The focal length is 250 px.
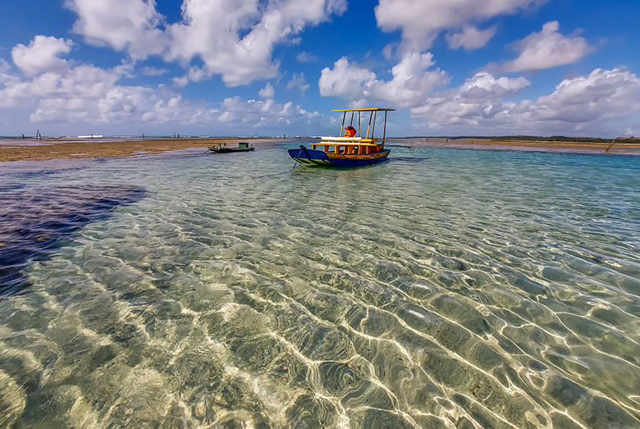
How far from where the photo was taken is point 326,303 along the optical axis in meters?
5.21

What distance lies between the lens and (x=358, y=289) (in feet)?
18.5

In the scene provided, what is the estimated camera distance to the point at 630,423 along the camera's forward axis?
3068 mm

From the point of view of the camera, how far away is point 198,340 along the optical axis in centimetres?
422

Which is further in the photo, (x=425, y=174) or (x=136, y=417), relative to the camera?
(x=425, y=174)

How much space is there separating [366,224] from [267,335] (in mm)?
6421

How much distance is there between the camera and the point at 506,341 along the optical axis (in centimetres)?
428

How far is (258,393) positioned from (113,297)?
405 cm

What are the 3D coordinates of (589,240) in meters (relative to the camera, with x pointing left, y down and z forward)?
(-8.99, 0.88, 8.27)

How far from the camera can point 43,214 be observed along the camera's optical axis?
10.4 metres

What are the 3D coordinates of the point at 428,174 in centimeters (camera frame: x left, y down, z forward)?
(-1103, -408, 2517)

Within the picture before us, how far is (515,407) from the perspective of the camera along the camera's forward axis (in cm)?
325

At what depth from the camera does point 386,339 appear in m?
4.31

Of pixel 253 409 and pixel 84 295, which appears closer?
pixel 253 409

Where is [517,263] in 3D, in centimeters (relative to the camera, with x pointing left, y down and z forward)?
(-539, 135, 678)

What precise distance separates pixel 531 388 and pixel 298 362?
10.9 ft

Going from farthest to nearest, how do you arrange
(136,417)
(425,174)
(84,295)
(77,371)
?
(425,174)
(84,295)
(77,371)
(136,417)

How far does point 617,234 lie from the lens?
8898mm

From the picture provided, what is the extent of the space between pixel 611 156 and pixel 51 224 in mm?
94508

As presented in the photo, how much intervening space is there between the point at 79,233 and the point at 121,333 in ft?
21.9

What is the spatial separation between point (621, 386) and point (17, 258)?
42.4ft

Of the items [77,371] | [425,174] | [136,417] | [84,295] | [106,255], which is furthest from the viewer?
[425,174]

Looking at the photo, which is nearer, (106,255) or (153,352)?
(153,352)
